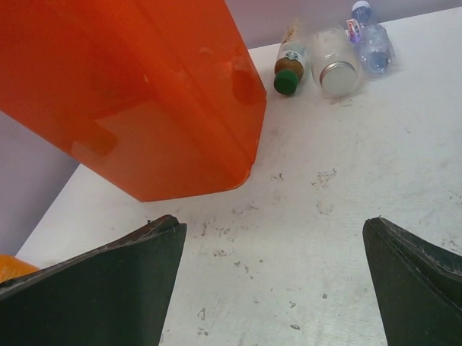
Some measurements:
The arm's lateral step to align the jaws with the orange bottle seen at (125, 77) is 152 mm to the left.
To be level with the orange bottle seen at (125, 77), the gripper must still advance 213 mm.
